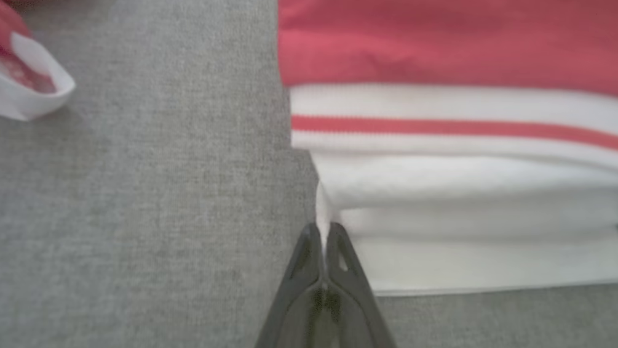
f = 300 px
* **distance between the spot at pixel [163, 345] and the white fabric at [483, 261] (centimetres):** 10.2
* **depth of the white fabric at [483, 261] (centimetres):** 9.7
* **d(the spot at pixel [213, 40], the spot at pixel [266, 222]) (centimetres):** 7.9
